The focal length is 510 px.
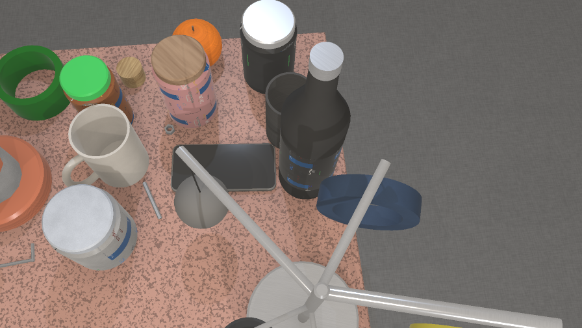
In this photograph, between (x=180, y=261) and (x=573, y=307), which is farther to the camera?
(x=573, y=307)

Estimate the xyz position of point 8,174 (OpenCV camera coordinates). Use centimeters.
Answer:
(-35.6, 1.3, 64.5)

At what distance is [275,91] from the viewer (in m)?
0.692

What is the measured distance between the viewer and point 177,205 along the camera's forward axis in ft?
1.980

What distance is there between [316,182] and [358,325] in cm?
18.7

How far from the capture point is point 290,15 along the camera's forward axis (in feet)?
2.196

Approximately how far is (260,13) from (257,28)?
2.4 cm

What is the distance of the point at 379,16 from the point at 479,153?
0.618 m

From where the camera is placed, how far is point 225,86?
2.556 ft

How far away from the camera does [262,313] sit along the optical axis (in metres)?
0.648

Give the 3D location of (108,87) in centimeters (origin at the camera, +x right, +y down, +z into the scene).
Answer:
(-23.0, -9.6, 64.8)

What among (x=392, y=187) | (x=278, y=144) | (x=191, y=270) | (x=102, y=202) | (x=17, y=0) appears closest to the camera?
(x=392, y=187)

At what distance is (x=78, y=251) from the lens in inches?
22.63

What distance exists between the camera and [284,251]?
27.21 inches

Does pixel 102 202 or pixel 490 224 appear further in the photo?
pixel 490 224

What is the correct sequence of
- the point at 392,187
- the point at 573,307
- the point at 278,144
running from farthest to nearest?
1. the point at 573,307
2. the point at 278,144
3. the point at 392,187

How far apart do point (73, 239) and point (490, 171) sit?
142.0 centimetres

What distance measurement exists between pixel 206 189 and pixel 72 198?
0.155m

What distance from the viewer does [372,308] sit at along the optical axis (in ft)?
4.941

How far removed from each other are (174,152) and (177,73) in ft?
0.459

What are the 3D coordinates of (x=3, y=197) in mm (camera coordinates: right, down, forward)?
(-369, 43, 659)

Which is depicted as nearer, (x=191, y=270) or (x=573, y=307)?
(x=191, y=270)

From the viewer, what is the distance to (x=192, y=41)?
0.645 m
